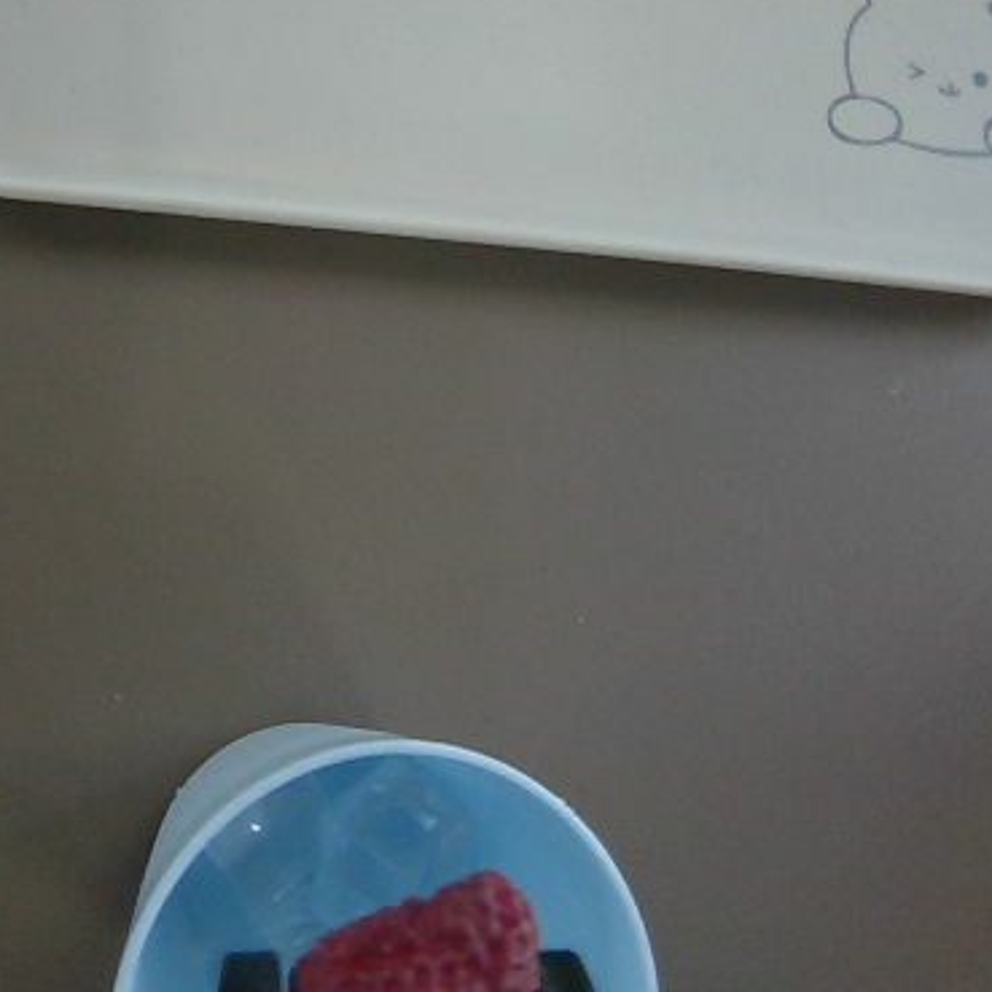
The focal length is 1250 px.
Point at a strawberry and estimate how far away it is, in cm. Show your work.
Pixel: (469, 936)
Edge pixels: (334, 931), (536, 931)
Apparent size = 536 − 334 = 202 px
Physical size ≈ 2.5 cm
Distance = focal length × physical size / apparent size = 1250 × 2.5 / 202 = 15.5 cm
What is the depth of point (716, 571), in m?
0.273
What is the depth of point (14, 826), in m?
0.240
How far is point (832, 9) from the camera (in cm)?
29.6
